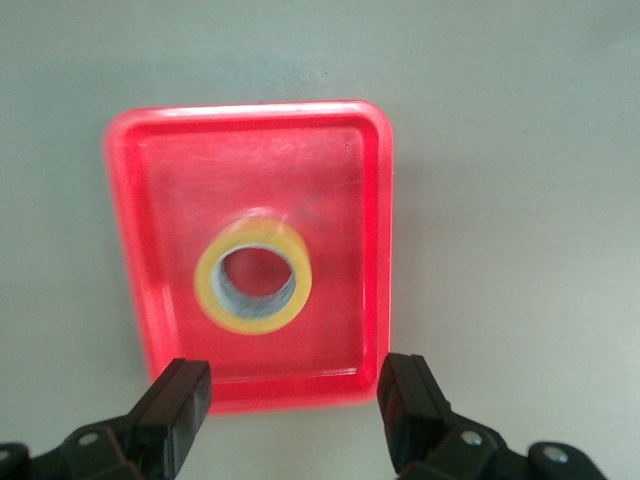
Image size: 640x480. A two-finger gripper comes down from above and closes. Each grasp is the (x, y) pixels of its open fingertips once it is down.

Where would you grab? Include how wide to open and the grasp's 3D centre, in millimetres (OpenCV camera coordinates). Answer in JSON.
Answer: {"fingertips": [[280, 275], [318, 284]], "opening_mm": 42, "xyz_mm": [-25, 42, 418]}

